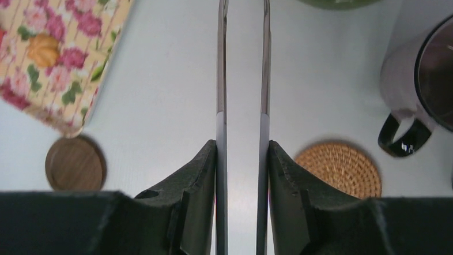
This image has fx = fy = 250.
left or right for the floral rectangular tray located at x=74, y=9
Use a full sentence.
=> To bring the tool in line with the floral rectangular tray, nudge it left.
Would the woven coaster located at x=338, y=164 remain out ahead of the end effector after it moves 3 cm forward?
=> Yep.
How far must I push the gripper forward so the fingertips line up with the mauve mug in cm? Use a full sentence.
=> Only counting the approach direction, the mauve mug is forward of the fingertip plane by 9.8 cm.
